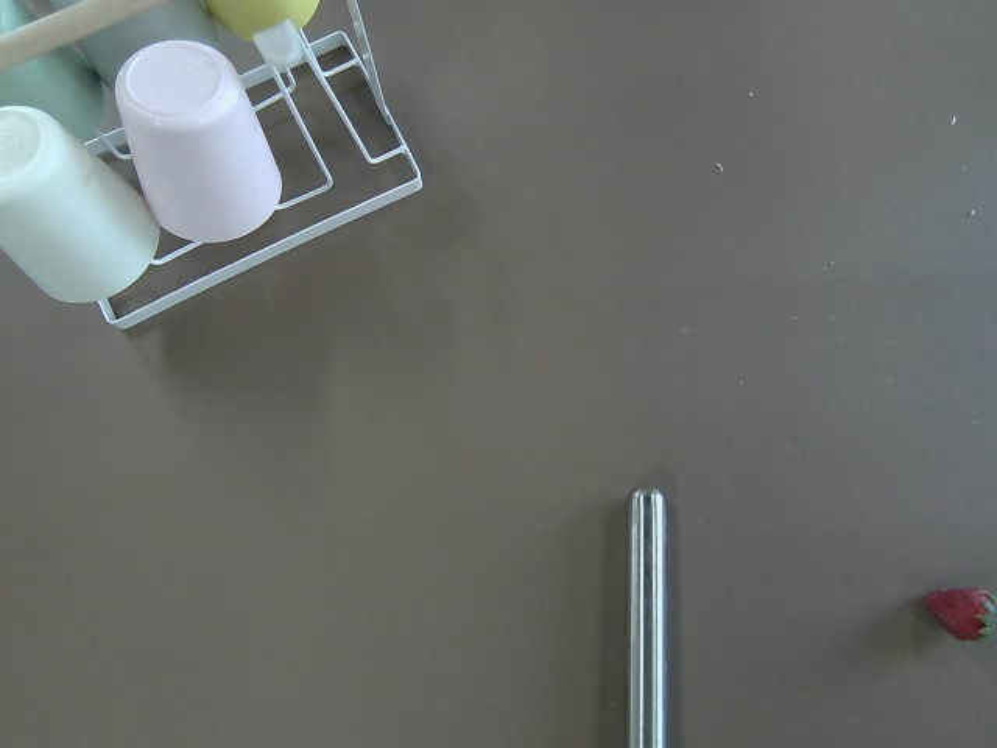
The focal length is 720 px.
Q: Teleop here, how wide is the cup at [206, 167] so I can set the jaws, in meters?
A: 0.065 meters
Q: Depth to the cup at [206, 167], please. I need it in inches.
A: 14.4 inches
